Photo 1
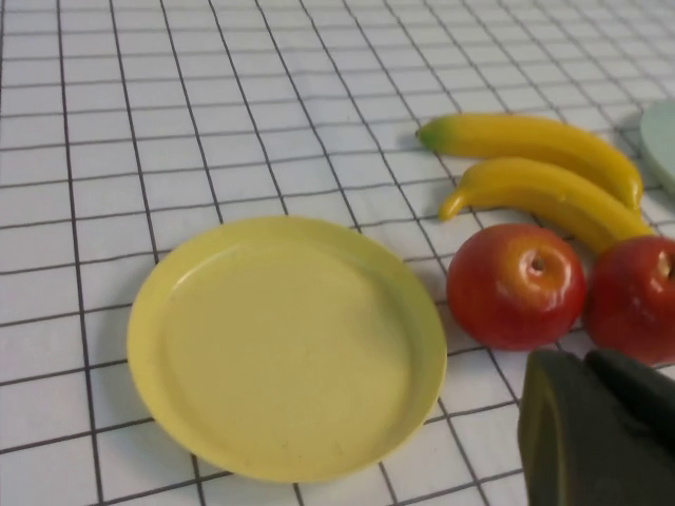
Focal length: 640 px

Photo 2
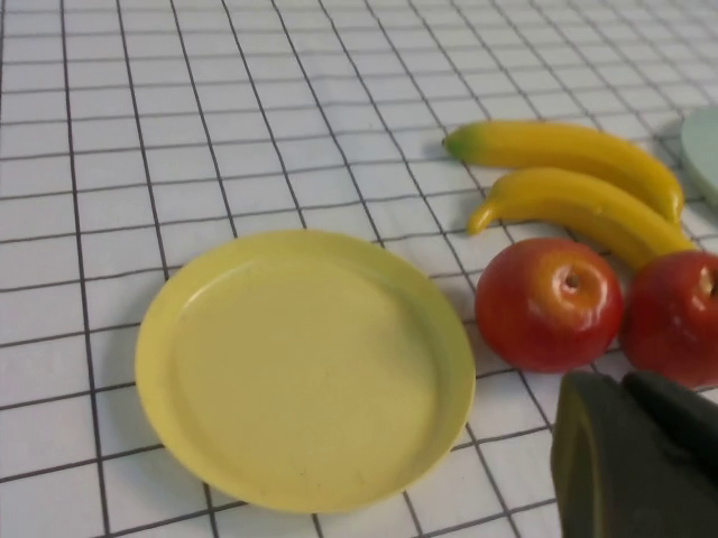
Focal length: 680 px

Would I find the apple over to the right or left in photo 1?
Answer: right
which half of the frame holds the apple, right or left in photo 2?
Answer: right
